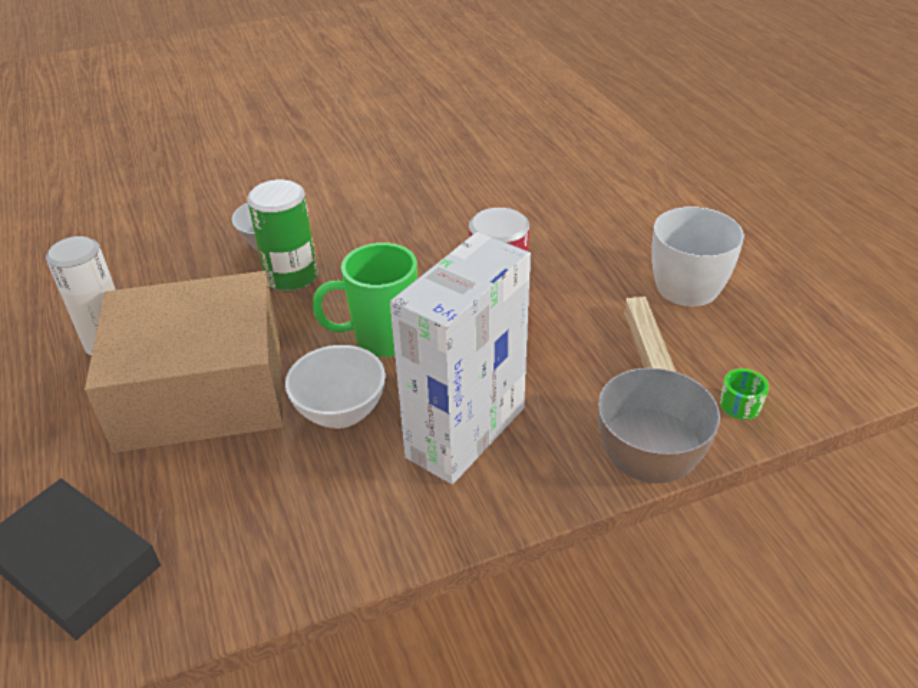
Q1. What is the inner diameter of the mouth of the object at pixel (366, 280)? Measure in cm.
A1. 7.2

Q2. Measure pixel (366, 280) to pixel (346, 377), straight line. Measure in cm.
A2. 12.2

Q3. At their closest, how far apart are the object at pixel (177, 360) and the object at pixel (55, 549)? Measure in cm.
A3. 6.0

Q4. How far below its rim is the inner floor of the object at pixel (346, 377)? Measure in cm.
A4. 4.7

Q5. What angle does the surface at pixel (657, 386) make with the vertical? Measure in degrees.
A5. 9

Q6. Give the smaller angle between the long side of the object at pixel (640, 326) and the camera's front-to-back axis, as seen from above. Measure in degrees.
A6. 4

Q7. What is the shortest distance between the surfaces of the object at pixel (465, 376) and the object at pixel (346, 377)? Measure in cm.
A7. 4.5

